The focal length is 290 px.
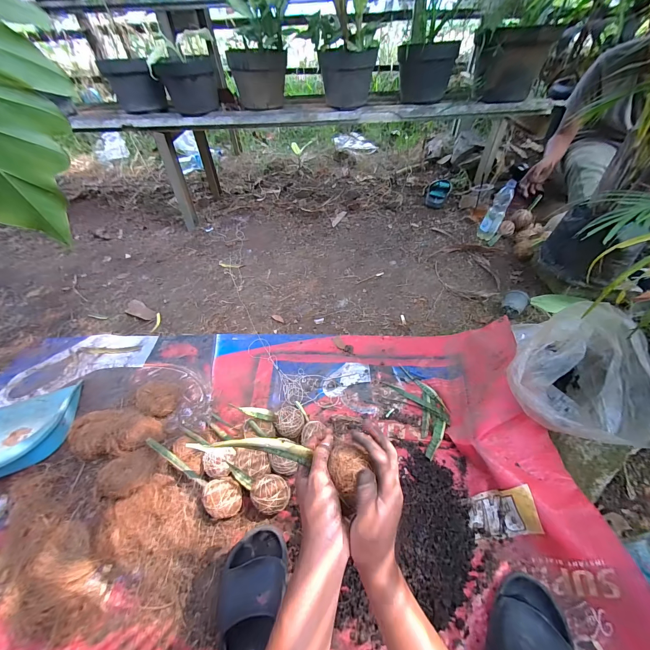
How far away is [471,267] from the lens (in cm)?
117.0

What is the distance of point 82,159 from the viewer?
201.3 cm

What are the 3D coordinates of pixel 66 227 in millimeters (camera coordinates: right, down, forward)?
(-459, -174, 524)

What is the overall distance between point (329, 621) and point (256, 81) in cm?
142.8

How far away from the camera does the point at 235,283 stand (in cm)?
113.2

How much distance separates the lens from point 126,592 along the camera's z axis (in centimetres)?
52.4

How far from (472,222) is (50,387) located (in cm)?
168.8

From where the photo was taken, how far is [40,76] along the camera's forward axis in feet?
1.41

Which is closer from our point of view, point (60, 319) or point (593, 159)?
point (60, 319)

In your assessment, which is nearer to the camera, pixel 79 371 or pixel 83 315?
pixel 79 371

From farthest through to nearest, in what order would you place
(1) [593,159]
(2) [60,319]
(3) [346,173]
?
(3) [346,173] > (1) [593,159] > (2) [60,319]

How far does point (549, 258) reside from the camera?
99.8cm

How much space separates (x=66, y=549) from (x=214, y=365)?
1.510 ft

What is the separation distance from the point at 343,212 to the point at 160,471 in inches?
51.13

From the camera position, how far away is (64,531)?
0.56 m

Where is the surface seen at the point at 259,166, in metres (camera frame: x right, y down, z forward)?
(-0.416, -1.012, 1.879)

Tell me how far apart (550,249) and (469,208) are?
0.56 meters

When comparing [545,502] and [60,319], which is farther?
[60,319]

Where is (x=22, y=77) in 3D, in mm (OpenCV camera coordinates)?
(-431, -352, 419)

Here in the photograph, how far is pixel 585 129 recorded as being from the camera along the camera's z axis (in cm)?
143.1

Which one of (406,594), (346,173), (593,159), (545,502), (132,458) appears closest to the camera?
(406,594)

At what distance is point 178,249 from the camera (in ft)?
4.30

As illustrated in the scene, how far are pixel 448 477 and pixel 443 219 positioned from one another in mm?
1191
